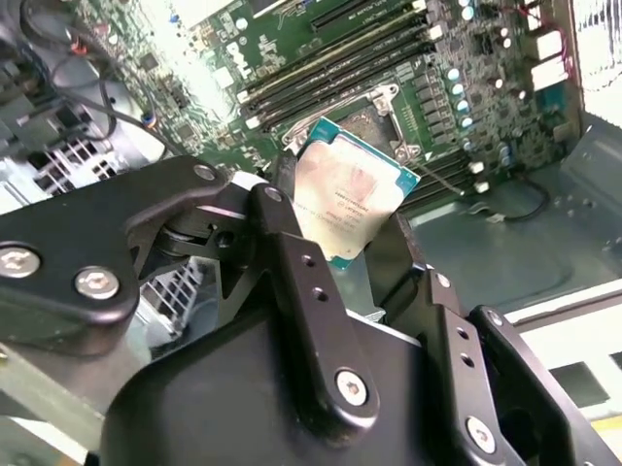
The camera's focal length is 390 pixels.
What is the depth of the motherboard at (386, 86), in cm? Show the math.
True size ≈ 33.3 cm
Endpoints: (129, 86), (563, 86)
Apparent size = 563 − 129 = 434 px
Distance = focal length × true size ÷ apparent size = 390 × 33.3 ÷ 434 = 29.9 cm
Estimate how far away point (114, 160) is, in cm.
35.3
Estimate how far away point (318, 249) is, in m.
0.092
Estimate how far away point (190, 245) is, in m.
0.102
